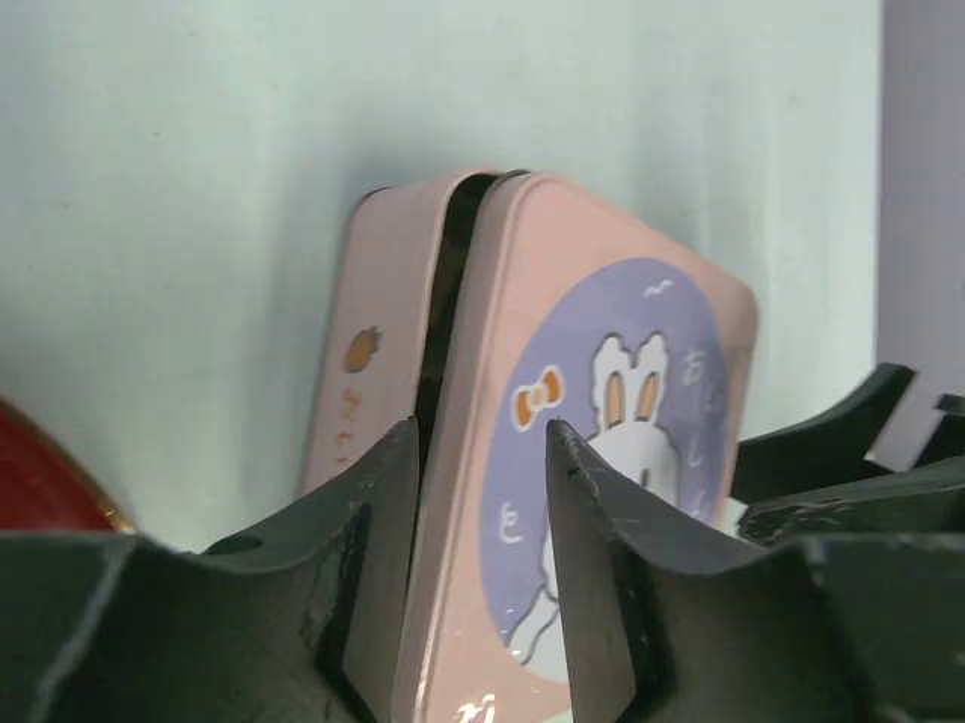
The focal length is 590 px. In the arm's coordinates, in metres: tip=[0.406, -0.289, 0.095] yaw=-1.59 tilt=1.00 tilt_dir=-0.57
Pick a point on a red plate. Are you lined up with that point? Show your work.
Red plate: pixel (49, 493)
Going straight down, the gripper lands at: (416, 420)
Gap right in the image ≈ -0.087 m
Gap up in the image ≈ -0.016 m
Image right, in the arm's axes = (cos(yaw), sin(yaw)) = (cos(-1.59), sin(-1.59)) = (-0.019, -1.000)
Image up, in the arm's axes = (-sin(yaw), cos(yaw)) = (1.000, -0.019)
Move = gap right × image right + gap up × image up = -0.087 × (-0.019, -1.000) + (-0.016) × (1.000, -0.019) = (-0.014, 0.087) m
New position = tip + move = (0.406, -0.289) + (-0.014, 0.087) = (0.392, -0.202) m
Distance to move = √((-0.014)² + 0.087²) = 0.088 m
Lined up (within 0.02 m)? 0.088 ≥ 0.02, so no
